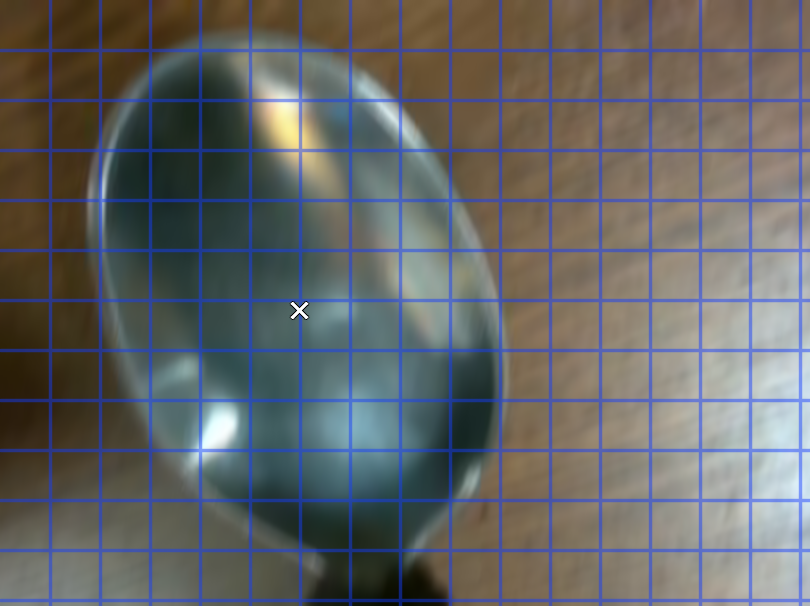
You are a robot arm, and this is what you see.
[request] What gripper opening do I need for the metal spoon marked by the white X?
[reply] 4.9 centimeters
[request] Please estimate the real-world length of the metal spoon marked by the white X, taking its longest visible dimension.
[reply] 7.0 centimeters
